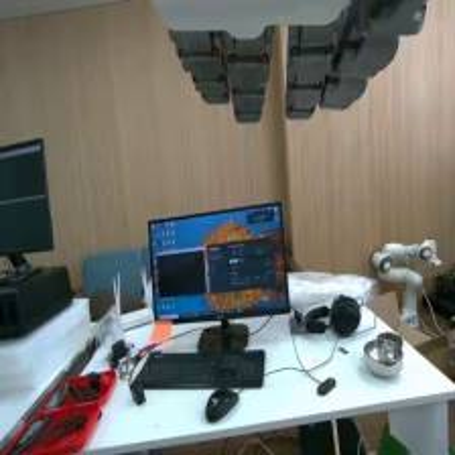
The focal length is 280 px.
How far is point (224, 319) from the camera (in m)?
1.173
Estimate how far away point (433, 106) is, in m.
2.646
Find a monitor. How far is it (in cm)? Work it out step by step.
Location: (224, 267)
Edges: (152, 283), (286, 271)
Size in pixels = sqrt((286 - 152)^2 + (283 - 271)^2) = 135 px
Physical size ≈ 53.7 cm
Distance from the camera = focal length * physical size / size in pixels = 280 * 53.7 / 135 = 111.4 cm
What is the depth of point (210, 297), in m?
1.100
